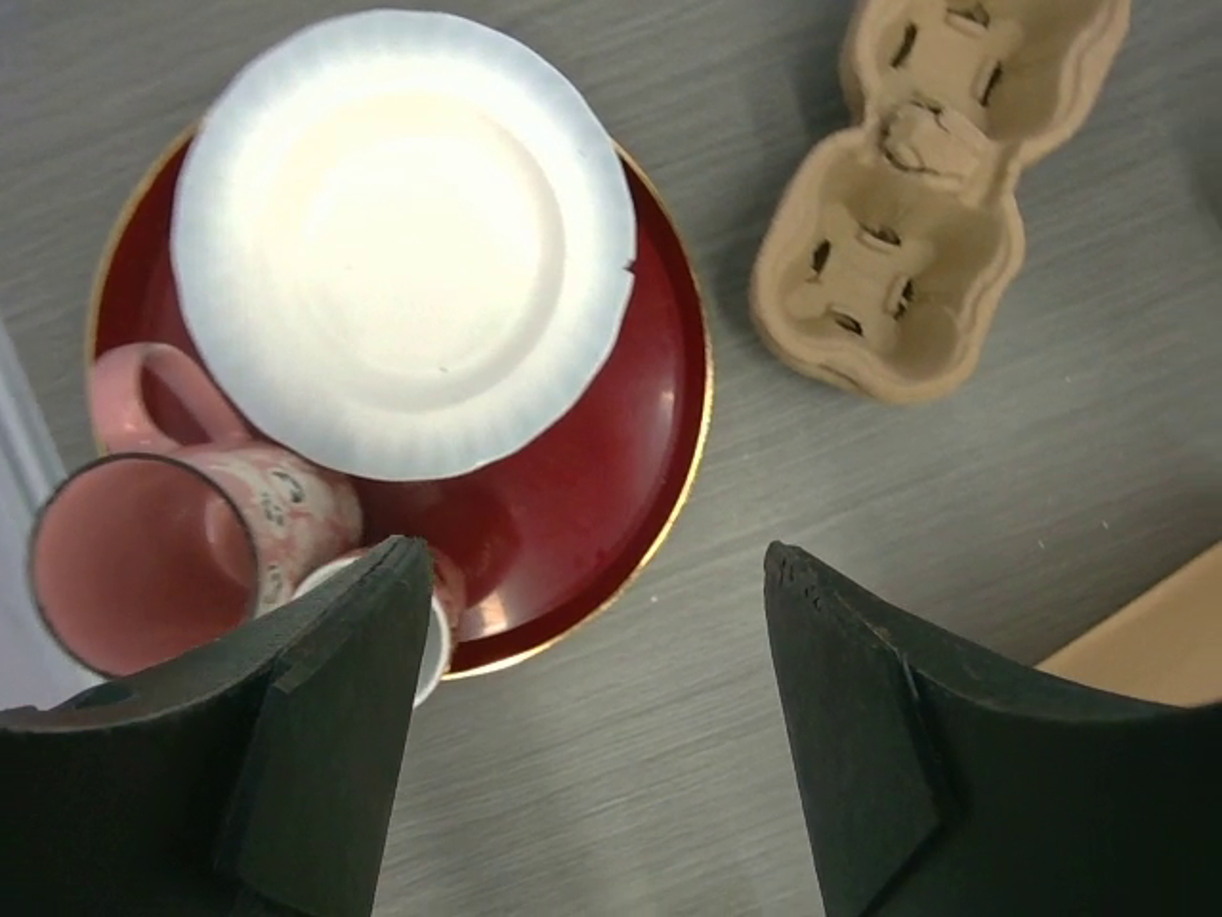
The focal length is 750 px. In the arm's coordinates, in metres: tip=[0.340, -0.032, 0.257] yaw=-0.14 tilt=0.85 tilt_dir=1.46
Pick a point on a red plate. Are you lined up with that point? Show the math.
Red plate: pixel (640, 440)
Going straight down, the gripper lands at: (614, 484)
Offset right in the picture ≈ 0.012 m
Offset up in the picture ≈ 0.022 m
Picture right, in the arm's axes = (cos(yaw), sin(yaw)) = (cos(-0.14), sin(-0.14)) = (0.990, -0.140)
Picture up, in the arm's axes = (-sin(yaw), cos(yaw)) = (0.140, 0.990)
Move = offset right · picture right + offset up · picture up = 0.012 · (0.990, -0.140) + 0.022 · (0.140, 0.990) = (0.015, 0.020) m
Goal = tip + move = (0.340, -0.032) + (0.015, 0.020) = (0.355, -0.012) m
Distance to move = √(0.015² + 0.020²) = 0.025 m
Lined up (within 0.02 m)? 0.025 ≥ 0.02, so no
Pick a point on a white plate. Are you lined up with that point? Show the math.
White plate: pixel (403, 230)
Going straight down, the gripper lands at: (614, 484)
Offset right in the picture ≈ -0.101 m
Offset up in the picture ≈ 0.123 m
Picture right, in the arm's axes = (cos(yaw), sin(yaw)) = (cos(-0.14), sin(-0.14)) = (0.990, -0.140)
Picture up, in the arm's axes = (-sin(yaw), cos(yaw)) = (0.140, 0.990)
Move = offset right · picture right + offset up · picture up = -0.101 · (0.990, -0.140) + 0.123 · (0.140, 0.990) = (-0.083, 0.136) m
Goal = tip + move = (0.340, -0.032) + (-0.083, 0.136) = (0.257, 0.104) m
Distance to move = √((-0.083)² + 0.136²) = 0.159 m
Lined up (within 0.02 m)? 0.159 ≥ 0.02, so no
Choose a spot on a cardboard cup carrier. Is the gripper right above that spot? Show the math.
Cardboard cup carrier: pixel (917, 191)
Going straight down, the gripper lands at: (614, 484)
Offset right in the picture ≈ 0.131 m
Offset up in the picture ≈ 0.129 m
Picture right, in the arm's axes = (cos(yaw), sin(yaw)) = (cos(-0.14), sin(-0.14)) = (0.990, -0.140)
Picture up, in the arm's axes = (-sin(yaw), cos(yaw)) = (0.140, 0.990)
Move = offset right · picture right + offset up · picture up = 0.131 · (0.990, -0.140) + 0.129 · (0.140, 0.990) = (0.148, 0.109) m
Goal = tip + move = (0.340, -0.032) + (0.148, 0.109) = (0.488, 0.077) m
Distance to move = √(0.148² + 0.109²) = 0.184 m
Lined up (within 0.02 m)? 0.184 ≥ 0.02, so no
